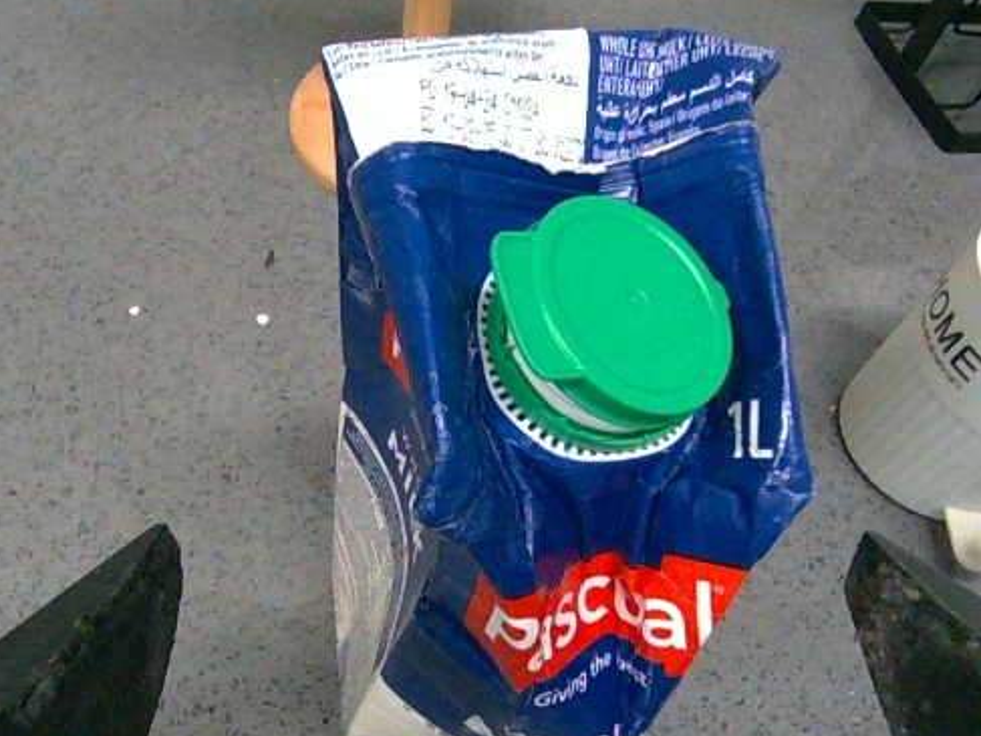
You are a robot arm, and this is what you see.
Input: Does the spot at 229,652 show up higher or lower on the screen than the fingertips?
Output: lower
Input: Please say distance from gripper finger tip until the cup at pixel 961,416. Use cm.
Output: about 23.7 cm
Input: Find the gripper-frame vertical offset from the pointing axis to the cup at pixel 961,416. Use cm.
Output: down by 6.8 cm
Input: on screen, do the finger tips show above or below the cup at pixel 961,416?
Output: below
